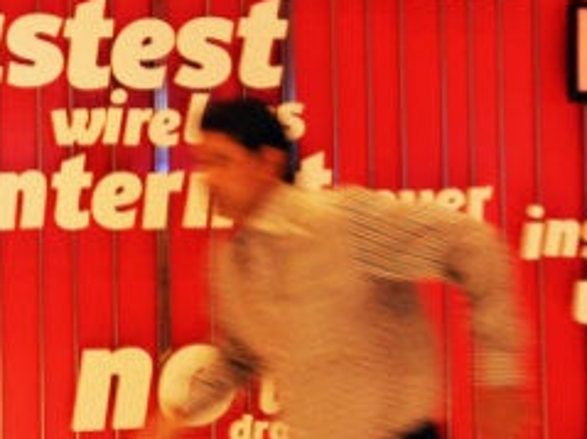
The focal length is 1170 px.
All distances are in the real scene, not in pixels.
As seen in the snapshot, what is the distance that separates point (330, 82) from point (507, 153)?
67cm

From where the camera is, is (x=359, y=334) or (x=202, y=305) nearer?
(x=359, y=334)

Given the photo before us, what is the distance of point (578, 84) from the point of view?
4131 mm

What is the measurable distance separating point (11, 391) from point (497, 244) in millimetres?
1995

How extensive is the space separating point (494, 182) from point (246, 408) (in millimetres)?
1154

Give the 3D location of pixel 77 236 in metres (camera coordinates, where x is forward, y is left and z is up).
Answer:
(3.84, 0.71, -0.06)

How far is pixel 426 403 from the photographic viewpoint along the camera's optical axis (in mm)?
2292

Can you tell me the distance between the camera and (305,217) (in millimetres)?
2252

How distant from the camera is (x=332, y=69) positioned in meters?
4.04

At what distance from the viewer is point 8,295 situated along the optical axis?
3771mm

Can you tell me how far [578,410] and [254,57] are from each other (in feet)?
5.50

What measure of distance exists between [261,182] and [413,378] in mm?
472

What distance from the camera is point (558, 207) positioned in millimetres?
4238

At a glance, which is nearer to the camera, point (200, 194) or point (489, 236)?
point (489, 236)

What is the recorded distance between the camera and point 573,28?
4129mm

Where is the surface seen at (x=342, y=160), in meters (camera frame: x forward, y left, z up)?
(4.04, -0.16, 0.20)

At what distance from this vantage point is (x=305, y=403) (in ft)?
7.42

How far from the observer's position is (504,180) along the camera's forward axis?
4.18 m

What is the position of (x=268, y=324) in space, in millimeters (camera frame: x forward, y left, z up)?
(2315, 49, -207)

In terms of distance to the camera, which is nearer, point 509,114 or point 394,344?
point 394,344

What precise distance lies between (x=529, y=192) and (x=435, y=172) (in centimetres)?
34
